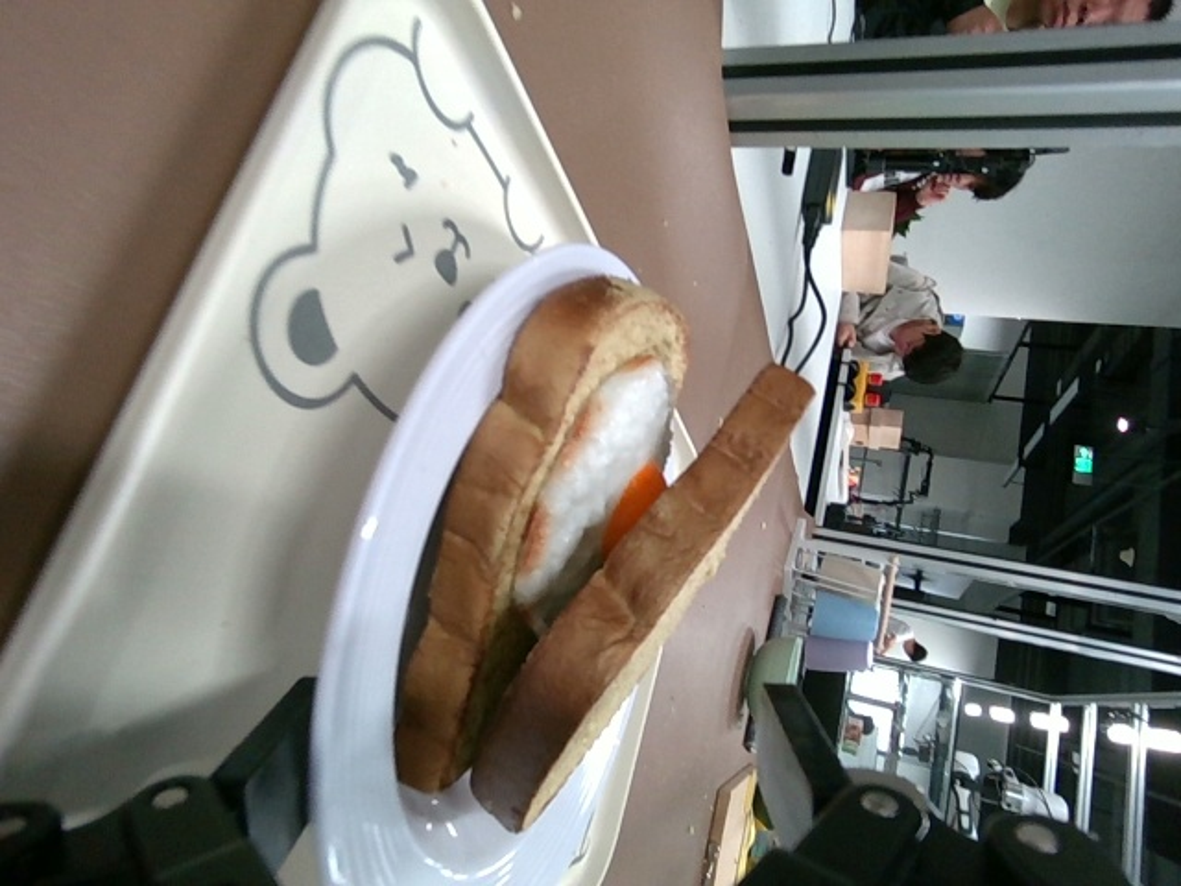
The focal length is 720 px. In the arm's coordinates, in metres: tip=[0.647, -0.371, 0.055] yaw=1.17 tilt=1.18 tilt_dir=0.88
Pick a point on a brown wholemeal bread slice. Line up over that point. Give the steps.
Brown wholemeal bread slice: at (580, 672)
Where the gripper would land: (535, 717)
Offset right in the image ≈ 0.009 m
Offset up in the image ≈ 0.008 m
Image right, in the arm's axes = (cos(yaw), sin(yaw)) = (cos(1.17), sin(1.17)) = (0.390, 0.921)
Image up, in the arm's axes = (-sin(yaw), cos(yaw)) = (-0.921, 0.390)
Move = offset right × image right + offset up × image up = 0.009 × (0.390, 0.921) + 0.008 × (-0.921, 0.390) = (-0.004, 0.011) m
New position = tip + move = (0.647, -0.371) + (-0.004, 0.011) = (0.643, -0.360) m
Distance to move = √((-0.004)² + 0.011²) = 0.012 m
Already lined up (within 0.02 m)? 0.012 < 0.02, so yes
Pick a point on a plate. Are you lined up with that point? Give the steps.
Plate: at (382, 831)
Where the gripper would land: (535, 717)
Offset right in the image ≈ -0.030 m
Offset up in the image ≈ -0.015 m
Image right, in the arm's axes = (cos(yaw), sin(yaw)) = (cos(1.17), sin(1.17)) = (0.390, 0.921)
Image up, in the arm's axes = (-sin(yaw), cos(yaw)) = (-0.921, 0.390)
Move = offset right × image right + offset up × image up = -0.030 × (0.390, 0.921) + (-0.015) × (-0.921, 0.390) = (0.002, -0.033) m
New position = tip + move = (0.647, -0.371) + (0.002, -0.033) = (0.649, -0.404) m
Distance to move = √(0.002² + (-0.033)²) = 0.033 m
Lined up (within 0.02 m)? 0.033 ≥ 0.02, so no
